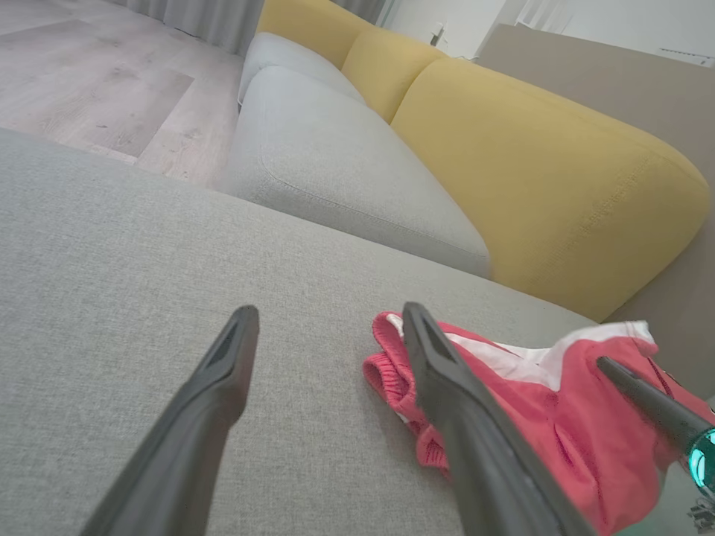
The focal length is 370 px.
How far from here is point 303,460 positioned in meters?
0.195

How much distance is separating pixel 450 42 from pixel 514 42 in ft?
1.870

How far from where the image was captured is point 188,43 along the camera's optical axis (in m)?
2.736

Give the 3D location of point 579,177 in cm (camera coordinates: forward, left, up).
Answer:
(76.4, -44.4, 18.1)

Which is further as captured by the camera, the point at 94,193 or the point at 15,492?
the point at 94,193

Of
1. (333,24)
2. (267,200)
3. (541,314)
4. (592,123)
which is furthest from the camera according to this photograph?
(333,24)

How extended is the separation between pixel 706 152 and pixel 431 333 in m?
1.111

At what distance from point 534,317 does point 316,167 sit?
43.5 centimetres

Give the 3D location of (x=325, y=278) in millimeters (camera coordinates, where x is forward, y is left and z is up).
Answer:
(340, 31, -10)

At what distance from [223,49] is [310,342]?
12.084 feet

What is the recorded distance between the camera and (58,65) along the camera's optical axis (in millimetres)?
1372

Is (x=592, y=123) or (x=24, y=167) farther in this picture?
(x=592, y=123)

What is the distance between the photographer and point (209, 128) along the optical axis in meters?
1.556

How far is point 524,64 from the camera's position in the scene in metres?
1.487

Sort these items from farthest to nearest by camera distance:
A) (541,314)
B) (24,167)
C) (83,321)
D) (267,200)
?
(267,200)
(541,314)
(24,167)
(83,321)

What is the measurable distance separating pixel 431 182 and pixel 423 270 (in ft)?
1.818

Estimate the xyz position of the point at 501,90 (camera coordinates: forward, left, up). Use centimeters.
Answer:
(109.0, -41.3, 51.1)

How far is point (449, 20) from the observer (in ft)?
7.000

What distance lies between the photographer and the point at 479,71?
49.56 inches

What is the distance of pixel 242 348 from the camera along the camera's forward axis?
88 mm

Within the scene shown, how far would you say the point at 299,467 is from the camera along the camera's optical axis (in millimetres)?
190

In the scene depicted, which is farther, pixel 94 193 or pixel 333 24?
pixel 333 24

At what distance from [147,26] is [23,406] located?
3.364m
